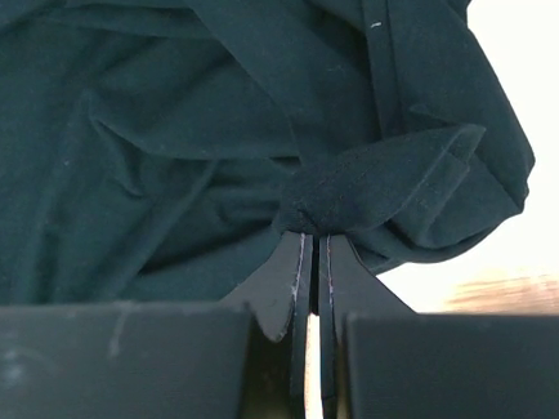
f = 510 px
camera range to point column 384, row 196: 149 millimetres.
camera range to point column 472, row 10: 261 millimetres.
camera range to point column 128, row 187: 307 millimetres.
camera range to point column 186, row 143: 275 millimetres.
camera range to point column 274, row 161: 286 millimetres.
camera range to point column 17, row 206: 326 millimetres.
